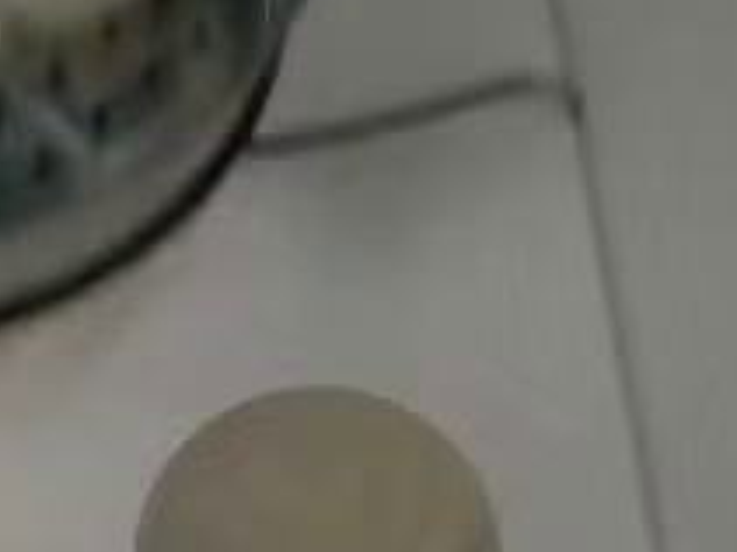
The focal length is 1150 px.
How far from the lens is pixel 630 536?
0.541m

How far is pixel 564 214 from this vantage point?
0.596 metres

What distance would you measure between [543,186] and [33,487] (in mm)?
296

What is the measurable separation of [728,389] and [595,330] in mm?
71

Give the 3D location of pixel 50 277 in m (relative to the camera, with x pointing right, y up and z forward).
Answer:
(-0.092, -0.001, 0.324)

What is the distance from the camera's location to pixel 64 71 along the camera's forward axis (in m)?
0.379

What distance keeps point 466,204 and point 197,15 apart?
218mm

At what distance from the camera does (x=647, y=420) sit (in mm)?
561

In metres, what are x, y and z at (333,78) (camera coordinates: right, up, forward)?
(-0.019, 0.099, 0.587)

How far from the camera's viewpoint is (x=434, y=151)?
1.927 ft

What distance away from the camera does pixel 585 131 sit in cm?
61.4

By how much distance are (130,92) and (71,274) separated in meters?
0.081

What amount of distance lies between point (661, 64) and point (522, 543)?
10.84 inches

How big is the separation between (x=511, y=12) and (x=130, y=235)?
0.355 meters

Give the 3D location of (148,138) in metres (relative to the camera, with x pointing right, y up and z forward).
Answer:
(-0.074, 0.046, 0.380)

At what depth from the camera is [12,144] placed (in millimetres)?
365

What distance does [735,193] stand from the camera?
625 mm

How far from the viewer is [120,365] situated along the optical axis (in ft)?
1.638
